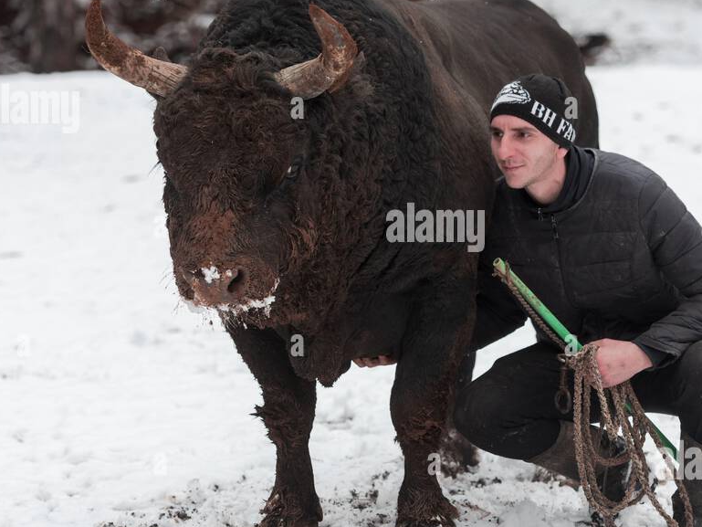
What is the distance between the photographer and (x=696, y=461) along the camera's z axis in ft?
13.2

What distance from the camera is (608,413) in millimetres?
4060

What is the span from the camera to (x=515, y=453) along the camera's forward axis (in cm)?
448

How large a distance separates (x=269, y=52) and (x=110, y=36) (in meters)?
0.52

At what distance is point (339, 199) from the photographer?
159 inches

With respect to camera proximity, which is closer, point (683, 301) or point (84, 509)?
point (683, 301)

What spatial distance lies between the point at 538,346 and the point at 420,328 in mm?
494

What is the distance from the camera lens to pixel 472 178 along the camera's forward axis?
14.9 ft

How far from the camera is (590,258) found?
4.23 metres

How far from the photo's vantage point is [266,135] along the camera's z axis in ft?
12.1

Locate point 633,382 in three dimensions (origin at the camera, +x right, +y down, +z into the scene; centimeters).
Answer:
(105, 44, 432)

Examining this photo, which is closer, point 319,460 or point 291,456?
point 291,456

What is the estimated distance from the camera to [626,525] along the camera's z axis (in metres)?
4.41

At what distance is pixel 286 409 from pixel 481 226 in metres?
1.03

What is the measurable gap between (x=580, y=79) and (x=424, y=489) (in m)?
3.04

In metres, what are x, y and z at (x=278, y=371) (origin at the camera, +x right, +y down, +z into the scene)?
(-0.27, 0.41, 4.51)

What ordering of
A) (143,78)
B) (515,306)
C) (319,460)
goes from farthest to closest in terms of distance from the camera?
(319,460), (515,306), (143,78)

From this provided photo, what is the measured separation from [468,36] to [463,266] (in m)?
1.63

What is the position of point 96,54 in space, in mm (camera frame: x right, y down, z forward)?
(-836, -688, 3944)

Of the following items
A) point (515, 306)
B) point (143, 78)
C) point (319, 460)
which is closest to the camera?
point (143, 78)

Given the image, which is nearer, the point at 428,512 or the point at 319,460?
the point at 428,512

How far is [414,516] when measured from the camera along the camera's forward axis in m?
4.39

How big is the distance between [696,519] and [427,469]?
101cm
